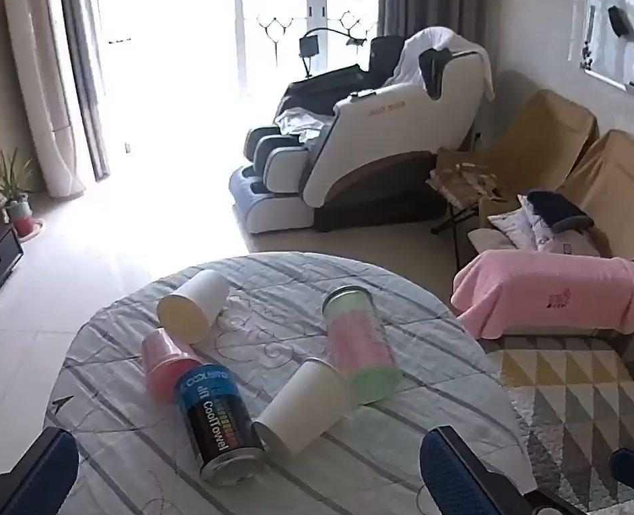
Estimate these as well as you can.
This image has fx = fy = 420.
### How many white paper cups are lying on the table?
Two white cups.

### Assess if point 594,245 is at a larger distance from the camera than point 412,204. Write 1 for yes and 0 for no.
0

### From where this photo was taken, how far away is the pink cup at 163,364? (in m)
~0.40 m

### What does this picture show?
A living room with cups and cylindrical containers on a cloth-covered round table, a massage chair by a bright window, and covered seating on the right.

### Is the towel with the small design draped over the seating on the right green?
No, that towel is pink.

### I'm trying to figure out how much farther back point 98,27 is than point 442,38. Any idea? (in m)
~0.33 m

